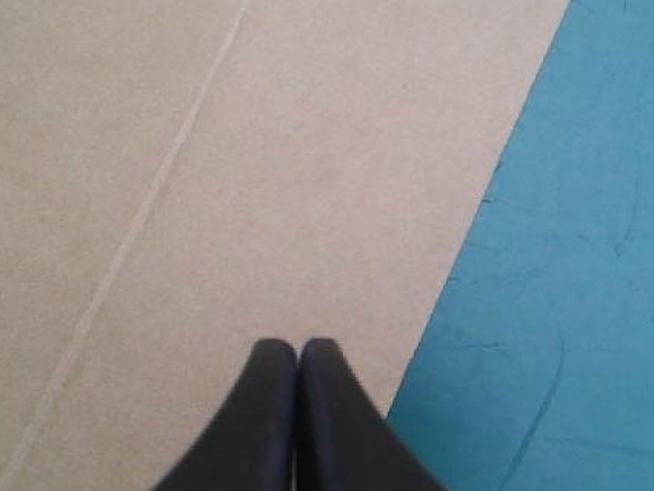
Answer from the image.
- Estimate the distance from the camera to the point at (397, 46).
- approximately 0.255 m
- Give me the direct distance from the point at (397, 46) to the point at (628, 94).
- approximately 0.076 m
- The point at (263, 308) from the point at (642, 388), distance?
- approximately 0.118 m
